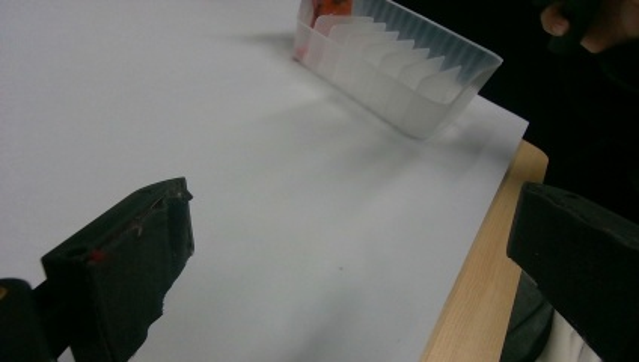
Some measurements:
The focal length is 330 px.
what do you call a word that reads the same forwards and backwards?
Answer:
It's called a palindrome.
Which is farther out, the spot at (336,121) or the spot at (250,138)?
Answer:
The spot at (336,121).
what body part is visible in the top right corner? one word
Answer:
Hand
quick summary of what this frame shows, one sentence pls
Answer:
A gripper's dark jaws are over a white tabletop with a wooden edge, with a translucent divided plastic bin holding something orange-red near the top and part of a person's hand at the upper right.
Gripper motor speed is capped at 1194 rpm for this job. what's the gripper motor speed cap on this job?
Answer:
The gripper motor speed is capped at 1194 rpm.
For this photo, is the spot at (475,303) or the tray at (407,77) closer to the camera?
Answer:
The spot at (475,303).
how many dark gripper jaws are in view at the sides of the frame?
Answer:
Two jaws
